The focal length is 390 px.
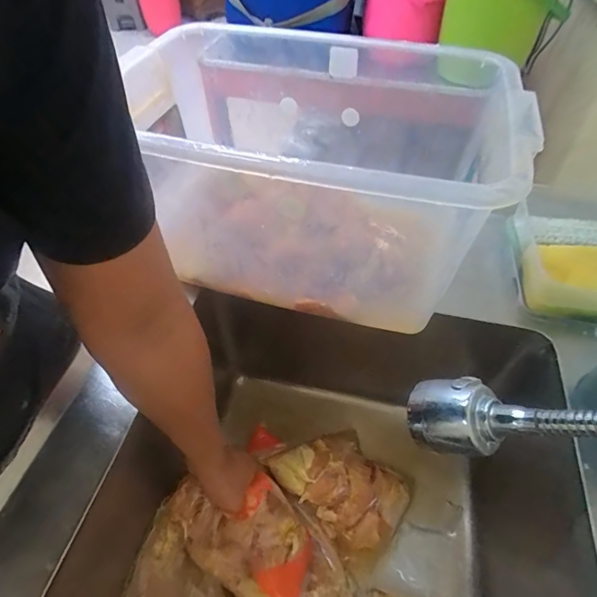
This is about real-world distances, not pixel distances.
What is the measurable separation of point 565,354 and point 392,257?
25.3 centimetres

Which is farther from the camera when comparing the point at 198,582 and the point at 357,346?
the point at 357,346

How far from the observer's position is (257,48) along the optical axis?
51.6 cm

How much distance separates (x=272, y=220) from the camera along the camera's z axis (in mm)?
538

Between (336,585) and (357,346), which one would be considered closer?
(336,585)

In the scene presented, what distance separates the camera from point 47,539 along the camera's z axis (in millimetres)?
350

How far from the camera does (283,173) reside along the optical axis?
30.9 cm

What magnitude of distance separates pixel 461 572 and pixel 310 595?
228 mm

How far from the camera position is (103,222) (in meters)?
0.246

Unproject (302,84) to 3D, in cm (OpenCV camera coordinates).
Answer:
(0.6, -29.6, 53.5)

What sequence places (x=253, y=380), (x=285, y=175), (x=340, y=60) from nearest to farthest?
(x=285, y=175)
(x=340, y=60)
(x=253, y=380)

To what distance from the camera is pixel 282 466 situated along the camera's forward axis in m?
0.613

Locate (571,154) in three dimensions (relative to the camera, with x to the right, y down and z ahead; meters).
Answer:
(0.717, -0.379, 1.022)

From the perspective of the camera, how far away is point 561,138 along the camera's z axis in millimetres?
1020

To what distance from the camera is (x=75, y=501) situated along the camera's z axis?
37.2cm

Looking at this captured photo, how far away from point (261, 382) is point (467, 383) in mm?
547

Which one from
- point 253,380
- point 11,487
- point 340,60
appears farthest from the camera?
point 253,380

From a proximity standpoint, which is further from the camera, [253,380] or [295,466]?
[253,380]

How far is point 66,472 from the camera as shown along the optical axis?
39.0 cm

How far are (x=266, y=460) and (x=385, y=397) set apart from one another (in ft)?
0.784

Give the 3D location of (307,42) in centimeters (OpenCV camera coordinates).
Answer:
(1.1, -31.9, 48.2)

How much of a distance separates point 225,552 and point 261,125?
593 mm

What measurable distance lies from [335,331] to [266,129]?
0.336 meters
